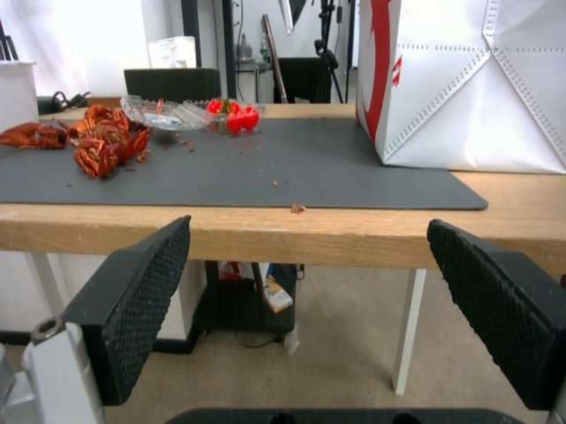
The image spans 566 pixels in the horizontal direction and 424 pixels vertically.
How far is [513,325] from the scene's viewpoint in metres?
0.076

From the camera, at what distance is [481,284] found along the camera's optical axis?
0.089 m

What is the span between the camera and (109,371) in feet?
0.223

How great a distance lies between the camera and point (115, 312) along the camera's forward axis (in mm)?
70

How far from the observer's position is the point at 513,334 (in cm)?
7.6

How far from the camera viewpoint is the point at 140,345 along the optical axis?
0.080 metres

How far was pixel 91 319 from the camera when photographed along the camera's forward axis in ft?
0.219

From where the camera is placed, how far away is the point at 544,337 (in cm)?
6.8

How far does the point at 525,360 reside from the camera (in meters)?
0.073

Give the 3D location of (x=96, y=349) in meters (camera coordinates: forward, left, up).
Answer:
(0.067, 0.044, -0.024)
